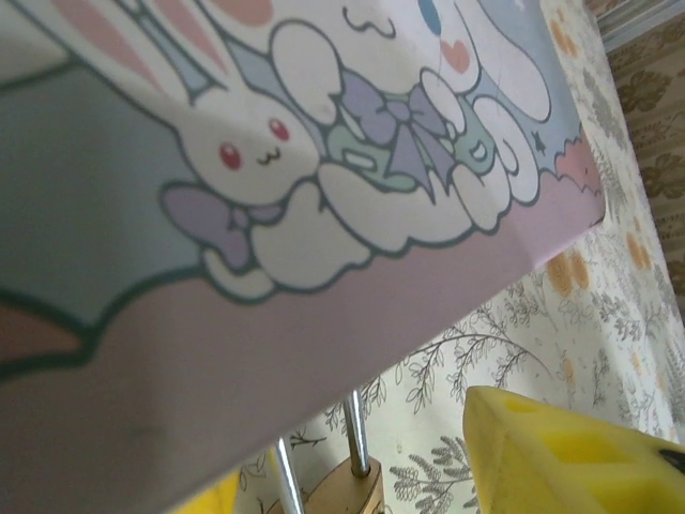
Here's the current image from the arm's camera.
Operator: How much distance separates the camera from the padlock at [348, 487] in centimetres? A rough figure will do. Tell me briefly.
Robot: It's roughly 10 centimeters from the lens.
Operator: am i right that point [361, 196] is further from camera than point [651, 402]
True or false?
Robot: False
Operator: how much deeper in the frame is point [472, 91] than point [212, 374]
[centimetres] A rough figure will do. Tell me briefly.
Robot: By about 4 centimeters.
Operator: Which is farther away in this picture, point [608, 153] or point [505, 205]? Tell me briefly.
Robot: That's point [608, 153].
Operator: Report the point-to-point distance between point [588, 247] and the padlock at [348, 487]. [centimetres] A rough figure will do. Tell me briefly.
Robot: Around 30 centimeters, point to point.
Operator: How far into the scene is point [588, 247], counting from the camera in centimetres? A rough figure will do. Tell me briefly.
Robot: 33 centimeters or so.
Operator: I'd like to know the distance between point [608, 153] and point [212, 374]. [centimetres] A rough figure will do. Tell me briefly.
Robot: ~54 centimeters
